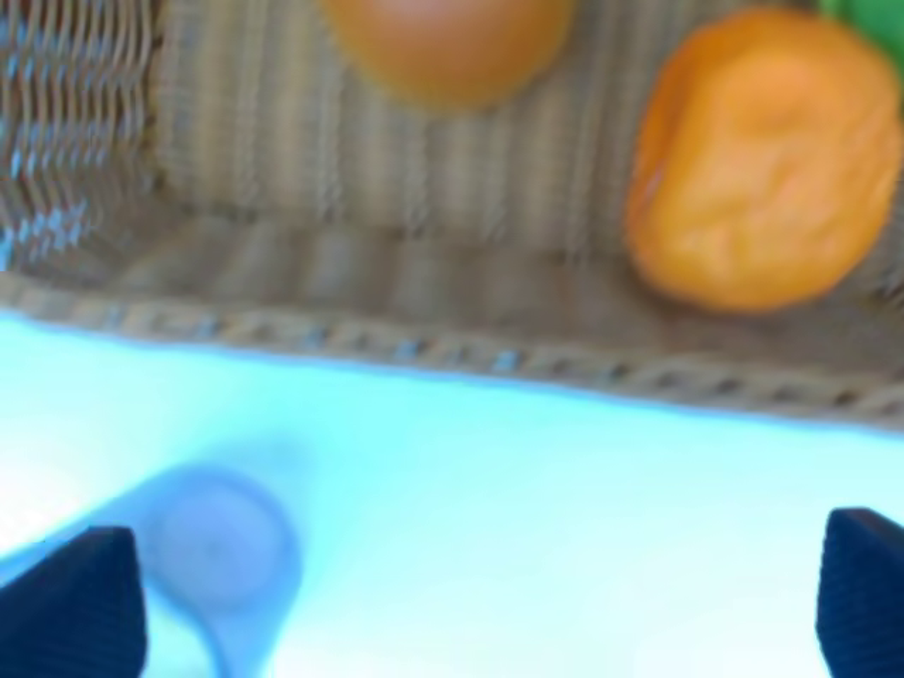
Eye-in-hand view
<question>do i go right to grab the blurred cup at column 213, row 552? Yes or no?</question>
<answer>No</answer>
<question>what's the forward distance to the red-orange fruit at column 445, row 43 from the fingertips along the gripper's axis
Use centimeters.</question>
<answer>About 11.4 cm</answer>
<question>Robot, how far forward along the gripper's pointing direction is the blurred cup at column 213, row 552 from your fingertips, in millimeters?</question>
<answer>About 131 mm</answer>
